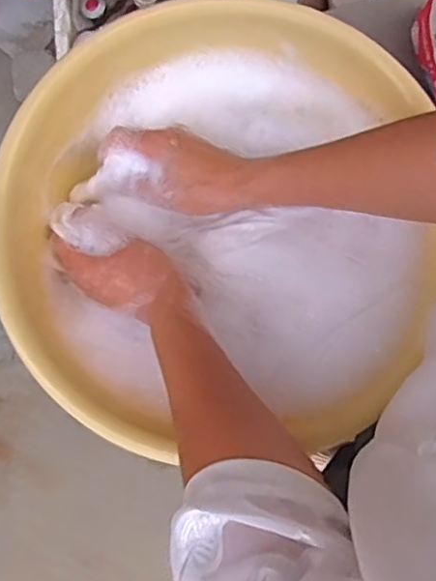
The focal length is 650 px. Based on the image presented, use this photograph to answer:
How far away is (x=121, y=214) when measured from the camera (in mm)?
612

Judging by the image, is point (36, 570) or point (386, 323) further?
point (36, 570)

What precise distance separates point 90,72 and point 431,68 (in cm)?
68.8

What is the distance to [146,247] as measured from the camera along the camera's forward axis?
1.775 ft

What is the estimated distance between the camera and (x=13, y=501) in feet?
4.814

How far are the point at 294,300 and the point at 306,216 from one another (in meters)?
0.073

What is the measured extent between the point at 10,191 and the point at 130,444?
0.758 feet

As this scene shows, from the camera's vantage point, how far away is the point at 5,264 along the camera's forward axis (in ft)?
1.768

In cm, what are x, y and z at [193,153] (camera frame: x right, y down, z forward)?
(-2.0, -11.5, 53.7)

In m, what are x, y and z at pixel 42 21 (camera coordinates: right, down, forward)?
(-0.446, -0.680, 1.590)

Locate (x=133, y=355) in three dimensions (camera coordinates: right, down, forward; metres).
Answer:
(-0.071, 0.054, 0.563)

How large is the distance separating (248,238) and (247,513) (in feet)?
0.830

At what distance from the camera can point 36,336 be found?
52.2cm

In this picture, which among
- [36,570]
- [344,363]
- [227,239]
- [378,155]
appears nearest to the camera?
[378,155]

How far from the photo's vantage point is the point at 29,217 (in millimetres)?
567

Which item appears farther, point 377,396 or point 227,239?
point 227,239

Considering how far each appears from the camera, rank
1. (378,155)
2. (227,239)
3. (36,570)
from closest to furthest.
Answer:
(378,155) < (227,239) < (36,570)

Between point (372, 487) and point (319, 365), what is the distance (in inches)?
6.74

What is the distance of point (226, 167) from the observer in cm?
52.9

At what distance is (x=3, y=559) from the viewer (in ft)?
4.732

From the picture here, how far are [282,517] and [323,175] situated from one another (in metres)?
0.244

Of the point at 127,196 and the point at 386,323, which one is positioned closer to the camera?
the point at 386,323

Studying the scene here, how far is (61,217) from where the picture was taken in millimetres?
581
